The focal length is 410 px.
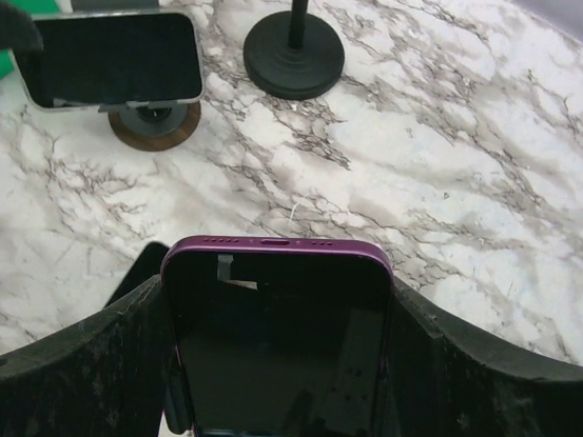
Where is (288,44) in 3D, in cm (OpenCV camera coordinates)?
(-0.3, -18.7, 44.9)

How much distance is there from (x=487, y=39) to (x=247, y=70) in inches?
11.66

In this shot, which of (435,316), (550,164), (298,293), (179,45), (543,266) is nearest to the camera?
(435,316)

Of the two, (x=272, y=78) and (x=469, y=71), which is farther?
(x=469, y=71)

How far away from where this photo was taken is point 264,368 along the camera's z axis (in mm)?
136

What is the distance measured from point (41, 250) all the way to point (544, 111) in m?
0.552

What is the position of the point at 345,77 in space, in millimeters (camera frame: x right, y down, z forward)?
(61, -159, 469)

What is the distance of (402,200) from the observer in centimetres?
42.2

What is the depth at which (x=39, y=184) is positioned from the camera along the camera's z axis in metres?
0.401

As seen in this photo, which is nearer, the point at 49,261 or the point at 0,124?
the point at 49,261

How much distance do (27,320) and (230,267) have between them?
1.073 ft

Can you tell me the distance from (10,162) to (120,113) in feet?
0.385

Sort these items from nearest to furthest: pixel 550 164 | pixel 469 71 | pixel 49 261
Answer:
pixel 49 261, pixel 550 164, pixel 469 71

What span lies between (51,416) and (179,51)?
33.0 centimetres

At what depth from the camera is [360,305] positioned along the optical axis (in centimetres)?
12.3

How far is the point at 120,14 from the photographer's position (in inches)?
12.85

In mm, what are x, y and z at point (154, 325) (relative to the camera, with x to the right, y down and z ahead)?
(-40, 31, 119)

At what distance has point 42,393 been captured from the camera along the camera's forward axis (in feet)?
0.221

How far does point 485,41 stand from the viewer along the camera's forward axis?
1.648 feet

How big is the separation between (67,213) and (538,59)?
1.822 ft

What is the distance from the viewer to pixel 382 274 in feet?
0.389

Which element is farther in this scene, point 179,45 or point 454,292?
point 454,292

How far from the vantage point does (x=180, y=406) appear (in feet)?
0.459
